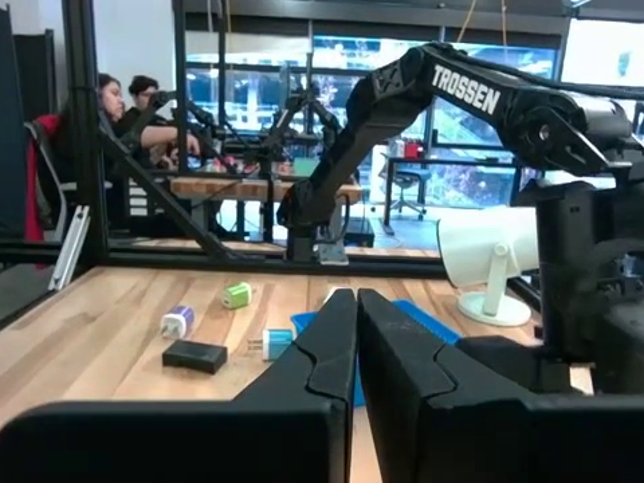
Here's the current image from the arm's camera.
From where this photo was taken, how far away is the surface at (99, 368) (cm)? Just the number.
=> 46.1
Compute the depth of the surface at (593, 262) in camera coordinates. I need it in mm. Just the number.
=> 301
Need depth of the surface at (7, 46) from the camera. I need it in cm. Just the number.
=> 290.6
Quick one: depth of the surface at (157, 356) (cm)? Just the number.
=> 49.0
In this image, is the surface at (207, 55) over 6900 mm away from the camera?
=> no
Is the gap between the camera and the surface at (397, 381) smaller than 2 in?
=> no
